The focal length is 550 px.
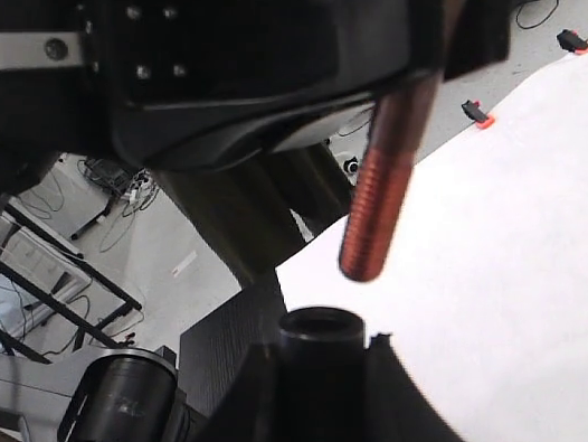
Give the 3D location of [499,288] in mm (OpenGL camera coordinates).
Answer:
(170, -56, -452)

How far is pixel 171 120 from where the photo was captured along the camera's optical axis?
0.352ft

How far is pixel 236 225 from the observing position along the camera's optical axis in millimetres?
1182

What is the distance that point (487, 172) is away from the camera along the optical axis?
0.56 m

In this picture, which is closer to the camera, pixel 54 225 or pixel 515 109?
pixel 515 109

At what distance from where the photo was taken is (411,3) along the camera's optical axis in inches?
3.05

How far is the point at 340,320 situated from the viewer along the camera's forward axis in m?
0.11

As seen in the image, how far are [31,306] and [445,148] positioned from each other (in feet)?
10.54

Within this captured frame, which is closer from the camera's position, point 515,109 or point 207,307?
point 515,109

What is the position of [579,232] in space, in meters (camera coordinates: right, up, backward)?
(0.230, -0.009, -0.438)

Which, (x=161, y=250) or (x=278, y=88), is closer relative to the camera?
(x=278, y=88)

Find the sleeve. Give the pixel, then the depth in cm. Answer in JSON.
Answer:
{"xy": [321, 395], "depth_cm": 10.1}

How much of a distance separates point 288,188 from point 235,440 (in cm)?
125.2

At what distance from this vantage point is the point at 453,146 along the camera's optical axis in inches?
24.72

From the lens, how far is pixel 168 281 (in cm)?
278.3

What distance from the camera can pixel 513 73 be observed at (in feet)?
7.06

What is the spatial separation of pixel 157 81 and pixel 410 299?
0.43 metres

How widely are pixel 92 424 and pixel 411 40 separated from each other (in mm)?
381
